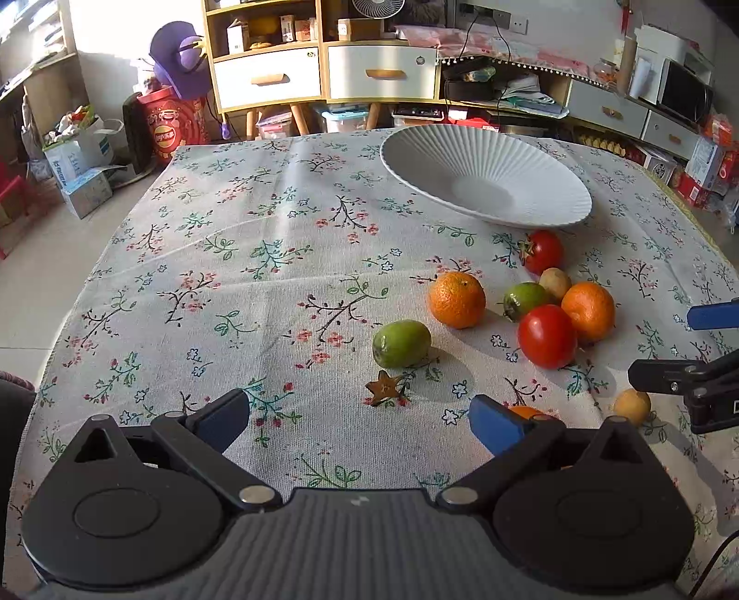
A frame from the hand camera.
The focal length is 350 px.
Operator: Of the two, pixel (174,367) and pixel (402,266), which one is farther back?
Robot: pixel (402,266)
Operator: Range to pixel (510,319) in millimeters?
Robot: roughly 178 millimeters
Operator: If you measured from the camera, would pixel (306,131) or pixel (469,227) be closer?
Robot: pixel (469,227)
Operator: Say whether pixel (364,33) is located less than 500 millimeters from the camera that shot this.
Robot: no
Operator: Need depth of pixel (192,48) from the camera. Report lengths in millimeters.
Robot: roughly 633 millimeters
